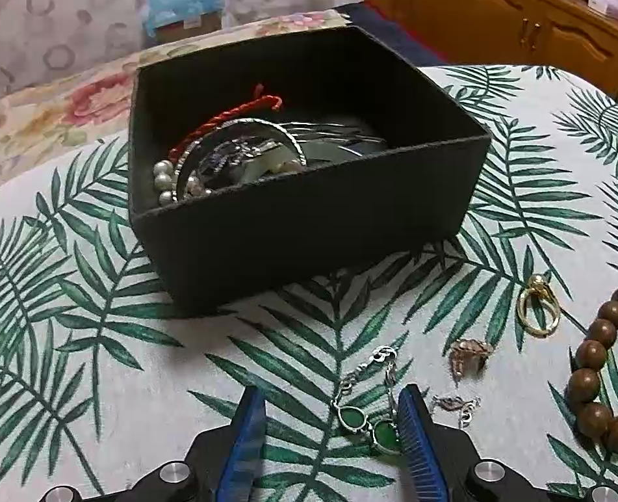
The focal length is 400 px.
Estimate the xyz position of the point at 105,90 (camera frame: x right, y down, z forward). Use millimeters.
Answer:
(-563, -456, 946)

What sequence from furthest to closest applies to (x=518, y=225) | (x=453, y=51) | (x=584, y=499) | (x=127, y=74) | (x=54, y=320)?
(x=453, y=51)
(x=127, y=74)
(x=518, y=225)
(x=54, y=320)
(x=584, y=499)

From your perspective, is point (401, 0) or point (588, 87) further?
point (401, 0)

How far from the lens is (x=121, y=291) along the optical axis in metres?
0.163

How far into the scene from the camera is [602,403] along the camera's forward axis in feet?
0.394

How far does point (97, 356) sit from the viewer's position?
0.469 ft

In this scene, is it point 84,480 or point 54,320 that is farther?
point 54,320

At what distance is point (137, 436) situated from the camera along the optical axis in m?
0.122

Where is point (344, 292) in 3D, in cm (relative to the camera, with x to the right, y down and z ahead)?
(1.4, 1.7, 15.9)

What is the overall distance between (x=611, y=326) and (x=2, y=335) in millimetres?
276

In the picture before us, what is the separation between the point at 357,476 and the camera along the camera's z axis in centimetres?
11.3

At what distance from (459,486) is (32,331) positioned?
0.592ft

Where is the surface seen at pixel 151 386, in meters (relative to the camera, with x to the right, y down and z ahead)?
(-0.060, 0.049, 0.135)

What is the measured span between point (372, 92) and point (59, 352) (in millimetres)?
206

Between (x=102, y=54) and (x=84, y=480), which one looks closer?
(x=84, y=480)

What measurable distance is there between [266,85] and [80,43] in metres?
1.906

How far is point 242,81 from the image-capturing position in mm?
210

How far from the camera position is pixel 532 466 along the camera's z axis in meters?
0.109

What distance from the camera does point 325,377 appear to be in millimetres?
136

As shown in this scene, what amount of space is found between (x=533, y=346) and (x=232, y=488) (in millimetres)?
127

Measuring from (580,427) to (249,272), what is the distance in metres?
0.138

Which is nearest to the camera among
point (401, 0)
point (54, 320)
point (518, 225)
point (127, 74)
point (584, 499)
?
point (584, 499)

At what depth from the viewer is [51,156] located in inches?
29.81
